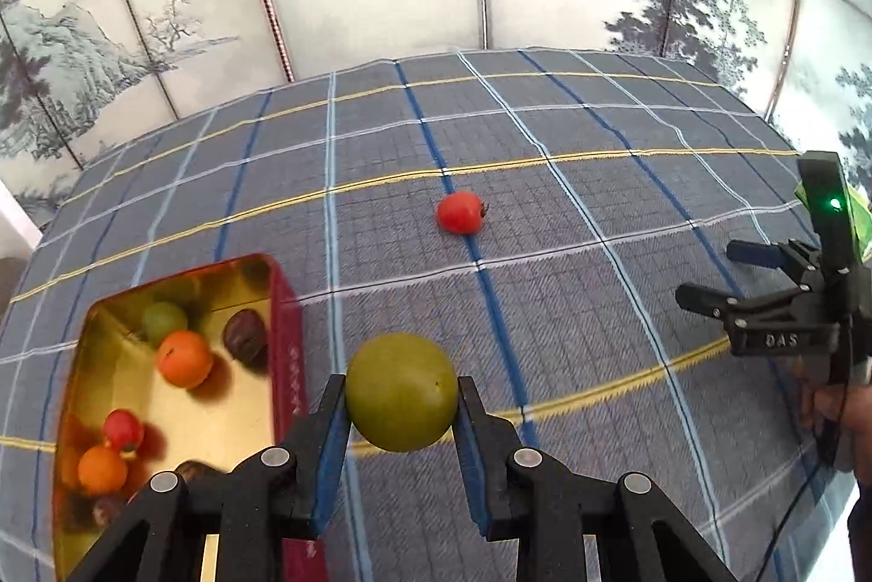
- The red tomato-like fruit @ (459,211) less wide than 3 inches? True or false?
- True
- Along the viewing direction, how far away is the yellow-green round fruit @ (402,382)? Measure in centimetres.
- Close to 9.9 centimetres.
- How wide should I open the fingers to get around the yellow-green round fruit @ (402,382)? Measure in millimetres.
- About 32 millimetres across.
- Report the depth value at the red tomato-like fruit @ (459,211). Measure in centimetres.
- The depth is 25.8 centimetres.
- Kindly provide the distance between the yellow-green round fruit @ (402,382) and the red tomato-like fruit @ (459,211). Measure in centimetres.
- About 18.2 centimetres.
